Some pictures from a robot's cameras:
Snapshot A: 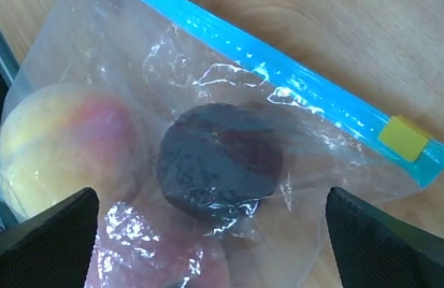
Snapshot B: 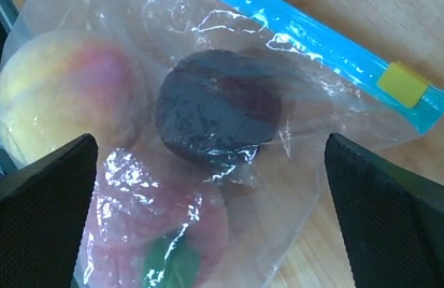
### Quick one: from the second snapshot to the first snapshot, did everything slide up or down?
down

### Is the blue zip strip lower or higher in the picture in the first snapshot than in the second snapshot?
lower

